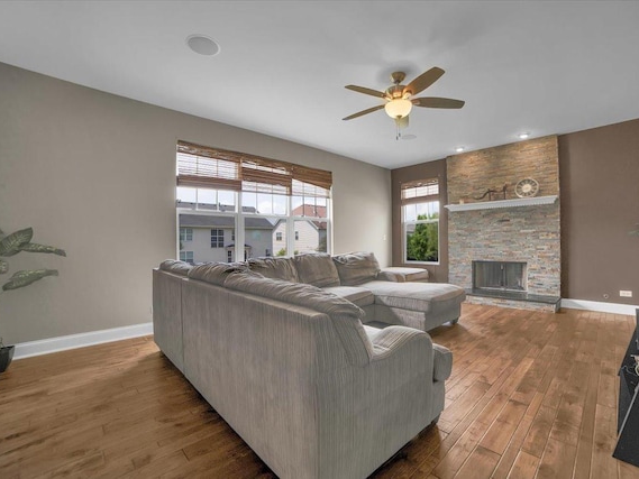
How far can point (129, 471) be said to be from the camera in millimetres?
1471

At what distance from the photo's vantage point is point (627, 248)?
4.20 meters

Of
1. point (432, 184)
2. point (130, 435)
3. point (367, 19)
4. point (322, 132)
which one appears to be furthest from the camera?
point (432, 184)

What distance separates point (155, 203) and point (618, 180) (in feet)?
21.6

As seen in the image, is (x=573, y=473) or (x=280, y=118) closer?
(x=573, y=473)

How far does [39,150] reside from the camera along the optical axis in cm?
308

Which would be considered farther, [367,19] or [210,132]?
[210,132]

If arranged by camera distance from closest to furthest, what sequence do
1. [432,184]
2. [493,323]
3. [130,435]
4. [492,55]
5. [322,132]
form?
[130,435] < [492,55] < [493,323] < [322,132] < [432,184]

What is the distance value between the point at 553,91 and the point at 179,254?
5.03 meters

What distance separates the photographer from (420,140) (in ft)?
16.5

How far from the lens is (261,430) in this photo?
4.55ft

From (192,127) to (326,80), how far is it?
204cm

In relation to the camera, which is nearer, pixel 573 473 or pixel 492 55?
pixel 573 473

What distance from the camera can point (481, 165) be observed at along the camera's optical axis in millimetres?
5529

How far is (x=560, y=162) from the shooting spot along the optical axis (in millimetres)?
4754

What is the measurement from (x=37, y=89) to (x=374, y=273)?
453cm

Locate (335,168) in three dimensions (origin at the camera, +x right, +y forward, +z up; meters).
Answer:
(0.33, 5.90, 1.43)

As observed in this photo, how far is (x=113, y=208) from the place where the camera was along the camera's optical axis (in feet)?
11.4

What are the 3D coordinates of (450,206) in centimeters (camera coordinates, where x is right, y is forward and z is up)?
(262, 574, 64)

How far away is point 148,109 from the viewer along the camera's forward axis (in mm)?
3723

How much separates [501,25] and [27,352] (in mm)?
5206

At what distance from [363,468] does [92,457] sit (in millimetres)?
1438

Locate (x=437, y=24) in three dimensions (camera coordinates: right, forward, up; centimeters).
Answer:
(93, 229, 170)
